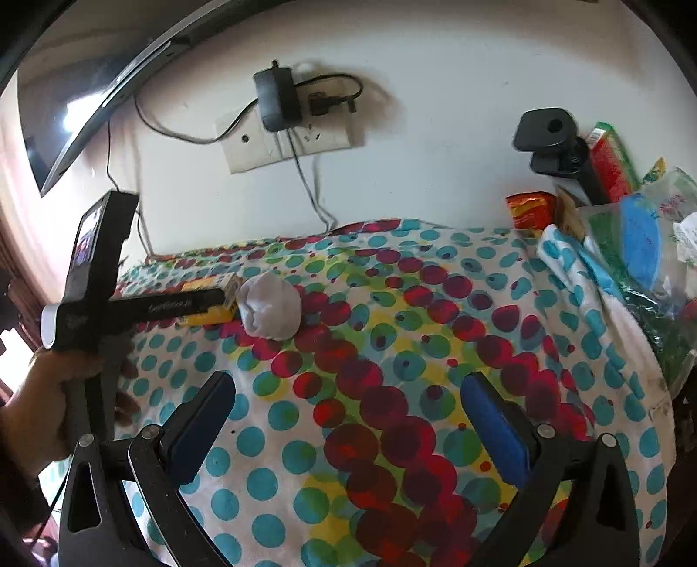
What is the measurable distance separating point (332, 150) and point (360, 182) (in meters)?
0.053

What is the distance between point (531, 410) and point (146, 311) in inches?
10.45

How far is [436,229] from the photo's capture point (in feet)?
1.059

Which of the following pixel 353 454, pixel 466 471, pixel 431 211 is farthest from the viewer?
pixel 431 211

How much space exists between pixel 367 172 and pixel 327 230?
0.103 metres

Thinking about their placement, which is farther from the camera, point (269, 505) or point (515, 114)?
point (515, 114)

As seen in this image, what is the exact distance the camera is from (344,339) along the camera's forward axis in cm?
22.4

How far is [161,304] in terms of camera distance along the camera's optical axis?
0.153 m

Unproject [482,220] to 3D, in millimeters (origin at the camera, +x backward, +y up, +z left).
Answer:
(-312, 100, -177)

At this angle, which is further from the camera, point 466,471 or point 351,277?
point 351,277

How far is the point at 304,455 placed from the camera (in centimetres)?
15.5

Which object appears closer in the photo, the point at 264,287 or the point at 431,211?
the point at 264,287

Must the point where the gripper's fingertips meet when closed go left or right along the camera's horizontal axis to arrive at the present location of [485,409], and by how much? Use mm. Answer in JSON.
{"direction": "right", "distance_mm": 50}

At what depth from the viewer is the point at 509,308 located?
8.13 inches

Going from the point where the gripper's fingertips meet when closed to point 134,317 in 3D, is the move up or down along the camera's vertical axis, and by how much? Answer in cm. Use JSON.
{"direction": "up", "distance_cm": 2.3}

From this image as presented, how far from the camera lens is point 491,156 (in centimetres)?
25.3

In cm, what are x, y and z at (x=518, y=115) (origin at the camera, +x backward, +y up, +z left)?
(-20.8, 20.7, -19.6)

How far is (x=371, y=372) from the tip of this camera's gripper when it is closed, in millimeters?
71

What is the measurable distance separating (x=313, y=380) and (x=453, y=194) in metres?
0.268

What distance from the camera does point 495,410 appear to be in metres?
0.077

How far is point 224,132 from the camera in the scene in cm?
27.1

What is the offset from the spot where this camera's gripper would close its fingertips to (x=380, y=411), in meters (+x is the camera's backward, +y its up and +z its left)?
(-0.041, -0.042, -0.021)

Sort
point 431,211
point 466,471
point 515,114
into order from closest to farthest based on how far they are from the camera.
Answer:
point 466,471, point 515,114, point 431,211

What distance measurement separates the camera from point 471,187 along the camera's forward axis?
287 millimetres

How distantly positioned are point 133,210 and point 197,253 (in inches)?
12.02

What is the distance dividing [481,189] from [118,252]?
375mm

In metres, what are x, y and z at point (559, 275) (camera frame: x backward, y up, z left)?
(-0.209, 0.021, -0.214)
